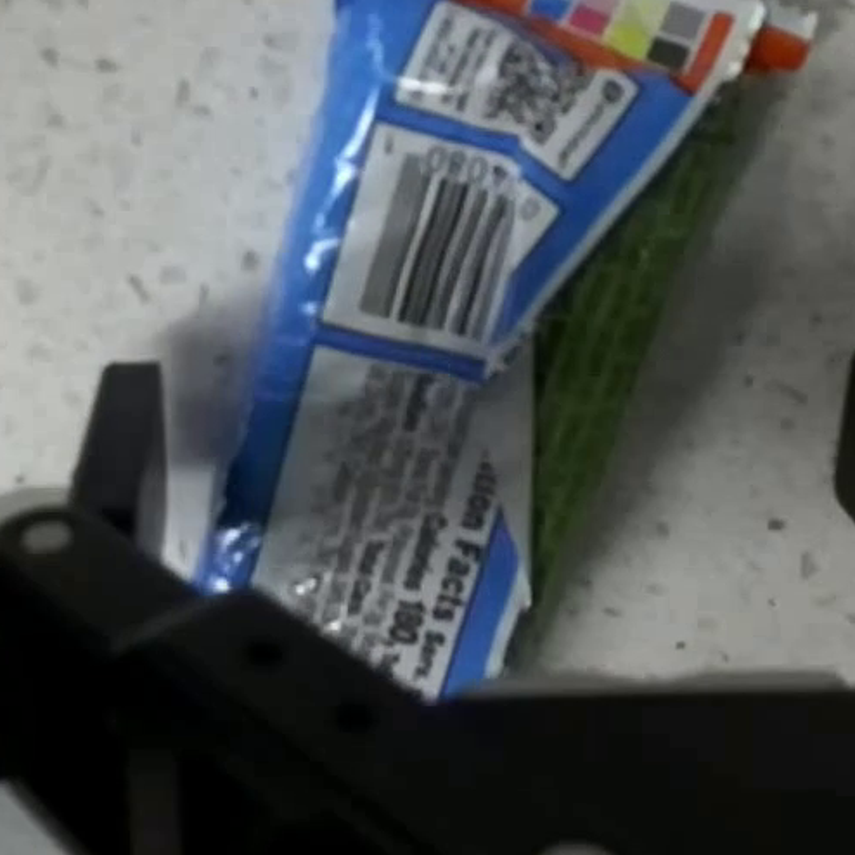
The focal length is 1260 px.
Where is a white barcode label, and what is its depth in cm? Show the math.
Position in the image: (450, 218)
Edges: (415, 342), (471, 147)
Size in the image = √((471 - 415)² + (342 - 147)²) = 203 px
Physical size ≈ 2.3 cm
Distance from the camera = focal length · physical size / size in the image = 1260 · 2.3 / 203 = 14.3 cm
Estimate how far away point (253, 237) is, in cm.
15.8
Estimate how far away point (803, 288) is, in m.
0.156
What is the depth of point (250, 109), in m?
0.153
